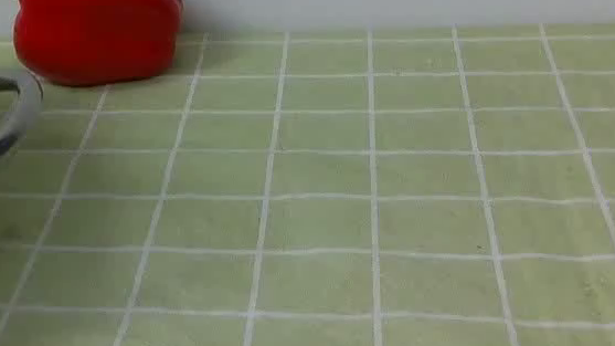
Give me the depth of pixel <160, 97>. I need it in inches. About 20.7 inches
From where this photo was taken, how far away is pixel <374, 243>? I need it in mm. About 401 millimetres
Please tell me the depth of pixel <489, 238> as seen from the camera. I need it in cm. About 39.9 centimetres
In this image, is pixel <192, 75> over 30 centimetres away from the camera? Yes
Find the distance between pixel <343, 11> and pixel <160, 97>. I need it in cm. About 12.3 centimetres
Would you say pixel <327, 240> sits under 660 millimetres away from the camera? Yes
